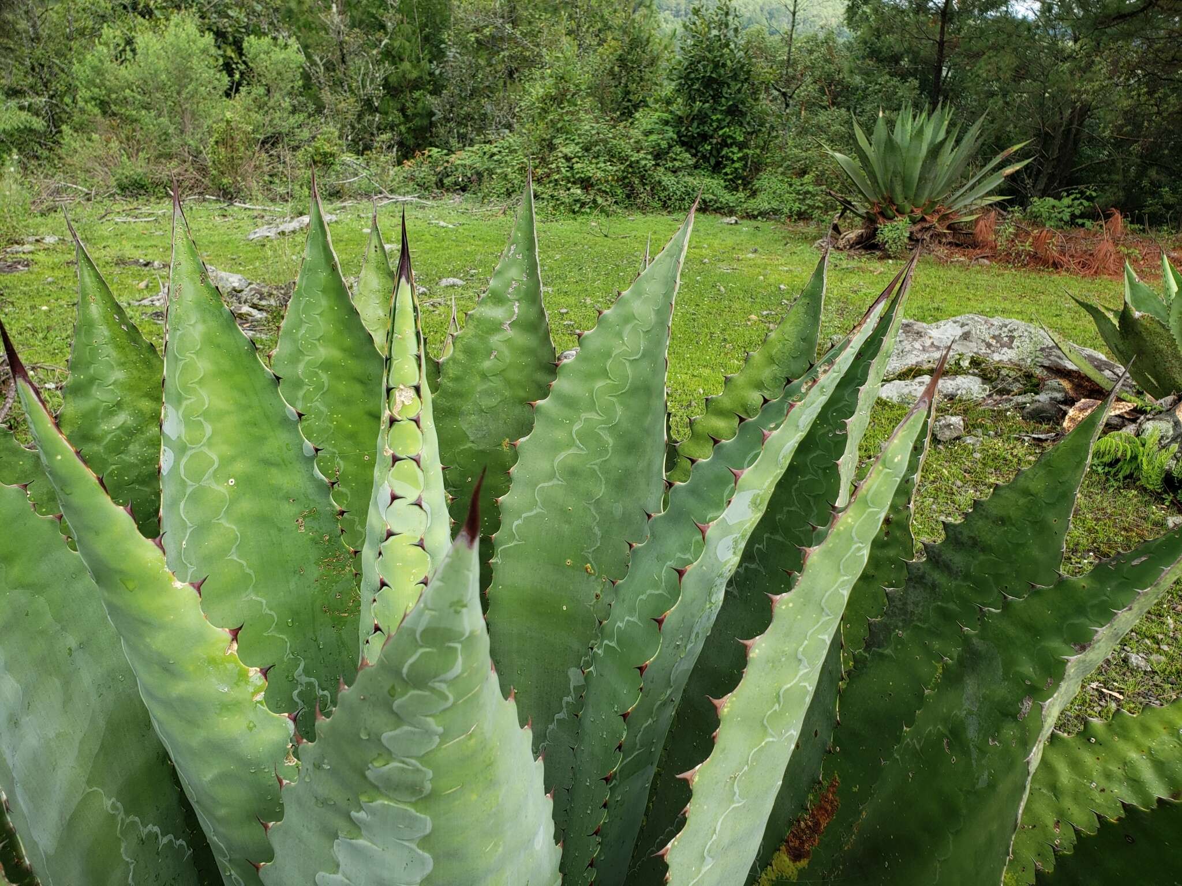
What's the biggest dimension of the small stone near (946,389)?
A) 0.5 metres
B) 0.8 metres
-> A) 0.5 metres
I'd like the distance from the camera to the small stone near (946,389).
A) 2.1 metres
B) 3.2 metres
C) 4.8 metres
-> C) 4.8 metres
